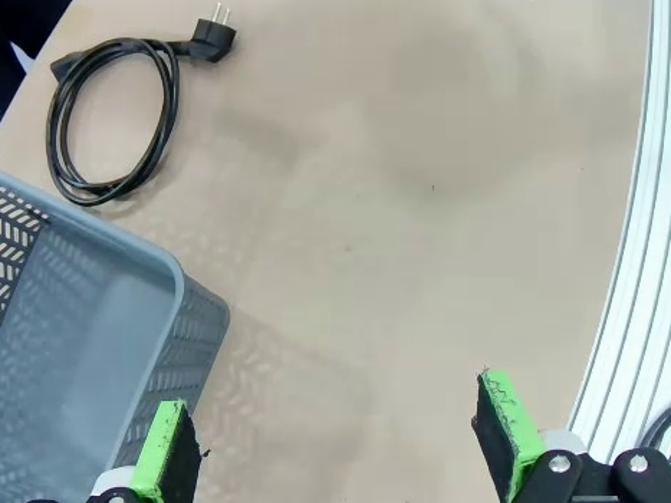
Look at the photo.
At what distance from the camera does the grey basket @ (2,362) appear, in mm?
roughly 400 millimetres
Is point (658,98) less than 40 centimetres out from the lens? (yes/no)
no
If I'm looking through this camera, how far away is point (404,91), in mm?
roughly 424 millimetres
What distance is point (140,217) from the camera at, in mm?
roughly 421 millimetres
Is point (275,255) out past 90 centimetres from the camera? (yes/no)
no
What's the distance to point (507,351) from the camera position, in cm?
roughly 37.4 centimetres
